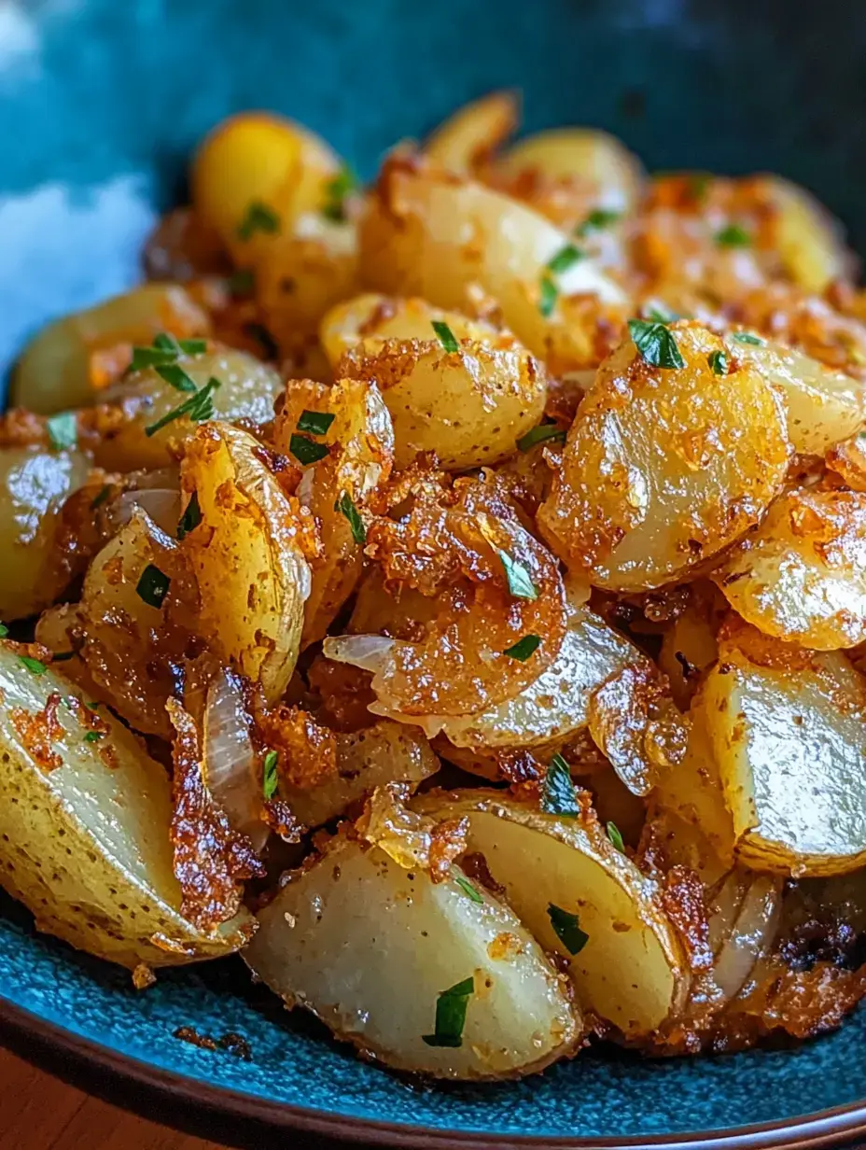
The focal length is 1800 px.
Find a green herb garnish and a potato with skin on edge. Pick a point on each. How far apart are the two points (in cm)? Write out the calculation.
Green herb garnish: at (189, 408), depth ≈ 32.1 cm
Potato with skin on edge: at (410, 960), depth ≈ 27.5 cm
Gap across the image ≈ 9.7 cm
Depth gap = 32.1 − 27.5 = 4.6 cm
Straight-line distance = √(gap across the image² + depth gap²) = √(9.7² + 4.6²) = 10.7 cm
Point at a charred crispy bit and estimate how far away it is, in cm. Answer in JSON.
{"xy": [203, 837], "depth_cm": 27.7}
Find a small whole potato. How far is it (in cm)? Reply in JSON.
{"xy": [664, 462], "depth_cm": 29.1}
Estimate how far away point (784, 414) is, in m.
0.30
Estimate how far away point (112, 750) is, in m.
0.28
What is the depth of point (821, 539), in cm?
28.9
